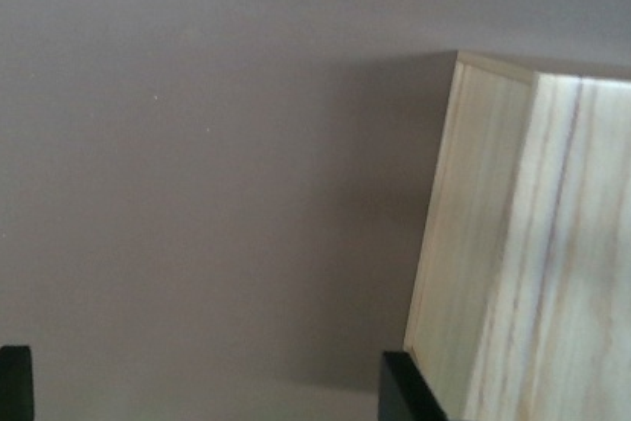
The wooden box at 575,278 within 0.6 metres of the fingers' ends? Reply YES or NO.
YES

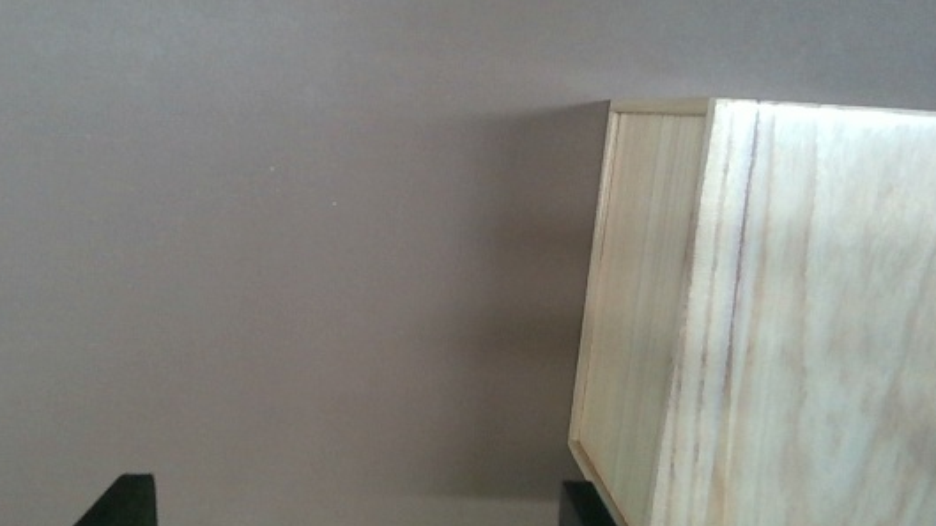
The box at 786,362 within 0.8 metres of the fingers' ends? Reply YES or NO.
YES

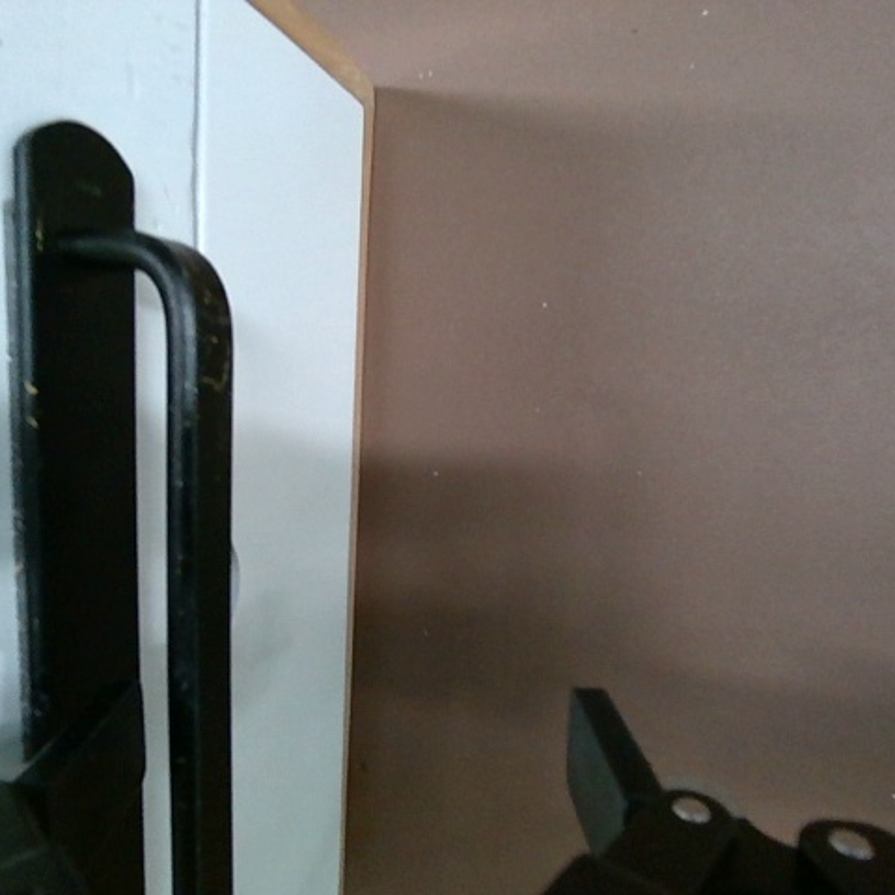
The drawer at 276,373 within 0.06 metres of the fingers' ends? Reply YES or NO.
NO

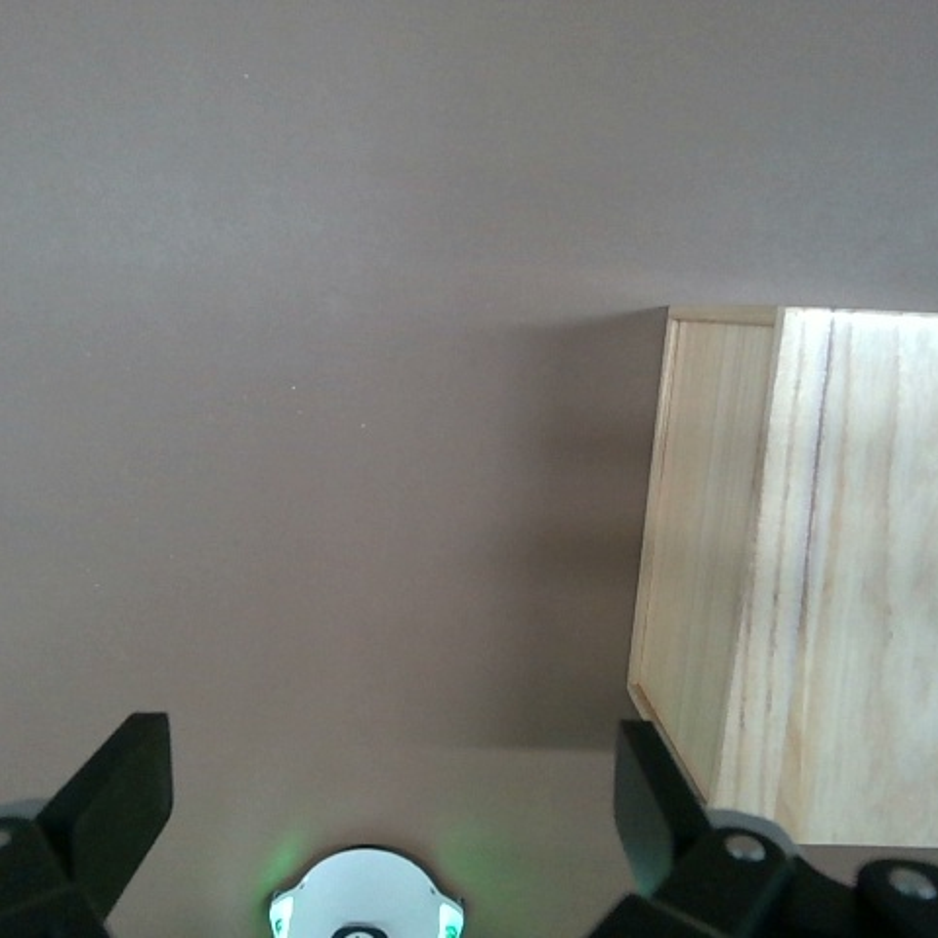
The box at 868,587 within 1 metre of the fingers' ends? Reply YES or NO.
YES

